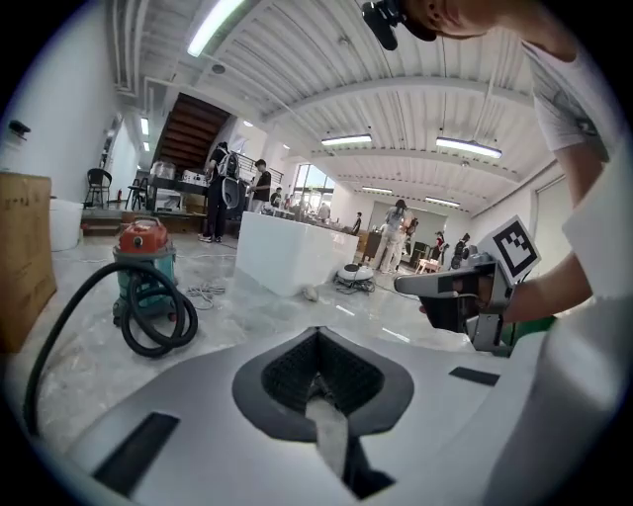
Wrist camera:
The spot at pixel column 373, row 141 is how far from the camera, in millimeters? around 2887 mm
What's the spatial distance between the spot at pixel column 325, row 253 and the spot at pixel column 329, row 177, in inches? around 186.1 in
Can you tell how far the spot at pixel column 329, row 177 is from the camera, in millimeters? around 5118 mm
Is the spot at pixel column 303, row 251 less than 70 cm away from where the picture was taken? no
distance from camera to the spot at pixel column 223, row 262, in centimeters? around 143.9 cm
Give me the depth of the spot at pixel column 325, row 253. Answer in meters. around 1.382 m
